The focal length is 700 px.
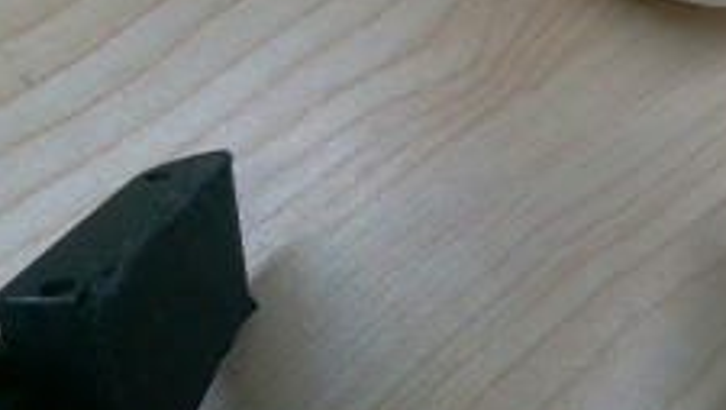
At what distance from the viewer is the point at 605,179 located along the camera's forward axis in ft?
0.348

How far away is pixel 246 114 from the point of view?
119 mm

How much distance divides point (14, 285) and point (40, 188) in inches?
2.09

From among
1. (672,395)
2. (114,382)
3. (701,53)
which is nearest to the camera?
(114,382)

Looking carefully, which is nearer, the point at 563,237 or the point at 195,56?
the point at 563,237

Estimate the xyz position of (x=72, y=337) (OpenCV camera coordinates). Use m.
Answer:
(-0.025, 0.012, 0.066)

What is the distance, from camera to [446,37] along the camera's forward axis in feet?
0.397

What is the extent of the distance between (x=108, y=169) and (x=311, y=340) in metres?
0.044

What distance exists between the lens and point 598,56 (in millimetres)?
116

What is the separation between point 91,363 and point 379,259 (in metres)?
0.048

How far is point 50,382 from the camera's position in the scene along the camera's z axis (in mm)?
68

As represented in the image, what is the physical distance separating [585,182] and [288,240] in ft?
0.153

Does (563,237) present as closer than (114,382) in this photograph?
No

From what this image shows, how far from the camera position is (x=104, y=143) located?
4.71 inches

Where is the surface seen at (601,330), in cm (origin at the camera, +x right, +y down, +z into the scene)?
(3.4, 1.8, 9.6)

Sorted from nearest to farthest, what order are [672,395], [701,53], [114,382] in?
[114,382], [672,395], [701,53]

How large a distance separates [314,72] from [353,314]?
0.142ft

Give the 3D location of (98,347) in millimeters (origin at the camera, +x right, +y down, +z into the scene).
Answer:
(-23, 13, 66)

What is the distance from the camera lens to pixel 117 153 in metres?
0.118

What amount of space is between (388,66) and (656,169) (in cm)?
4.8

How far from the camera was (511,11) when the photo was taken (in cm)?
12.2

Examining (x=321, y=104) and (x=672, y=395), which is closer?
(x=672, y=395)

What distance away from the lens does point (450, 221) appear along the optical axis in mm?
106
